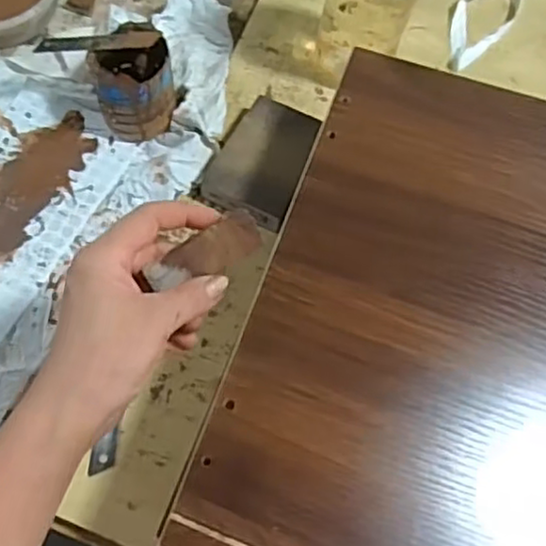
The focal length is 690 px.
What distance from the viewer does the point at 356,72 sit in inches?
19.38

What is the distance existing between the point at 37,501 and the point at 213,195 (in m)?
0.277

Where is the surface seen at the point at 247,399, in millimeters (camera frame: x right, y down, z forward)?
(-15, 68, 388)

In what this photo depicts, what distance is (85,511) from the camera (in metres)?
0.456

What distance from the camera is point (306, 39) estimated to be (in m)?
0.631

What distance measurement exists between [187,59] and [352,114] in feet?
0.703

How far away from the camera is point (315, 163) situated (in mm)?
451

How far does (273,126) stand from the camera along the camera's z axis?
0.556 meters

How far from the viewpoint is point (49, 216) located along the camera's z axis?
21.79 inches

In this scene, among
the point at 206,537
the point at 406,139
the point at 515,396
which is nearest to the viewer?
the point at 206,537

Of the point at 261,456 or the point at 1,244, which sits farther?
the point at 1,244

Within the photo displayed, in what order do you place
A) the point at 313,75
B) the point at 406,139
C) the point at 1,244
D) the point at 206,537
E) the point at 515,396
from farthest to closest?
the point at 313,75, the point at 1,244, the point at 406,139, the point at 515,396, the point at 206,537

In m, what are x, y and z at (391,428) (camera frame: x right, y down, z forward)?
(0.063, 0.083, 0.395)

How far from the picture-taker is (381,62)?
0.502 meters

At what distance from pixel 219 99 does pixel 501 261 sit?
27.8 centimetres

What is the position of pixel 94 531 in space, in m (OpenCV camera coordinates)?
(-0.116, 0.165, 0.453)

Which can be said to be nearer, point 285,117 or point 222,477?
point 222,477

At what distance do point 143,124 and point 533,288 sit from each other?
0.323 meters

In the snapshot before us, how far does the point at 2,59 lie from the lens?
0.615 metres

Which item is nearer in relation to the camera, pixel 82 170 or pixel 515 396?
pixel 515 396

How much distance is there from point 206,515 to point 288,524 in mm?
42

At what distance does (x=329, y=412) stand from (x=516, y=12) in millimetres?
454

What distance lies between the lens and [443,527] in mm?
380
